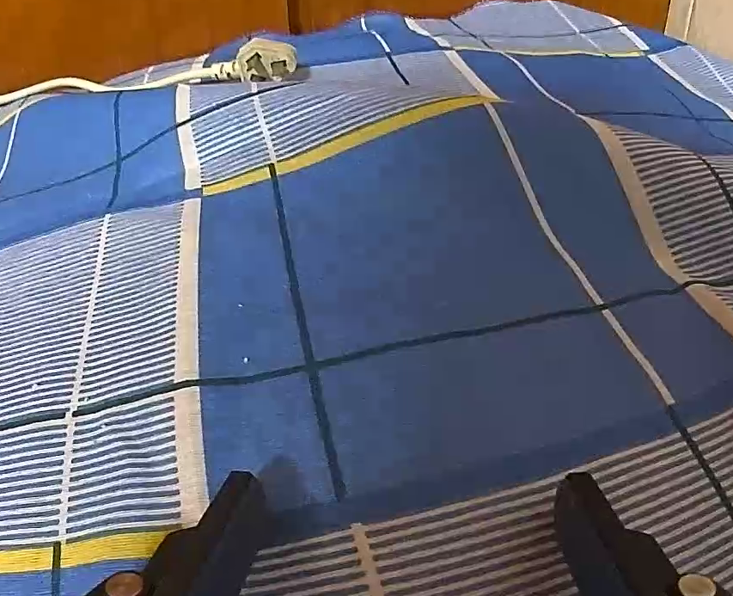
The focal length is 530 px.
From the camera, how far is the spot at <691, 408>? The camera is 13 cm from the spot at <691, 408>.
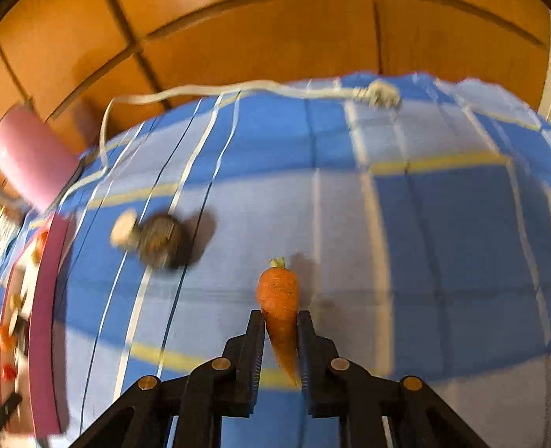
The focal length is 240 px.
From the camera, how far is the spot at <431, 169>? The camera is 16 cm from the spot at <431, 169>.
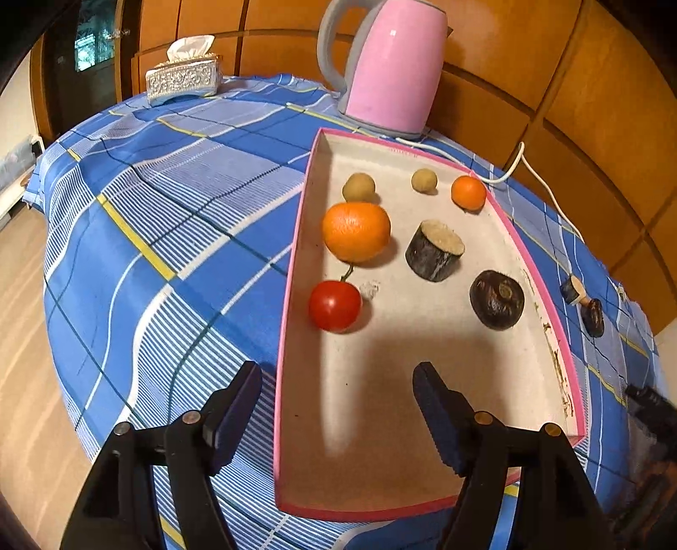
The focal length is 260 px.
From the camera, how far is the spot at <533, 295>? The camera is 17 cm from the spot at <533, 295>.
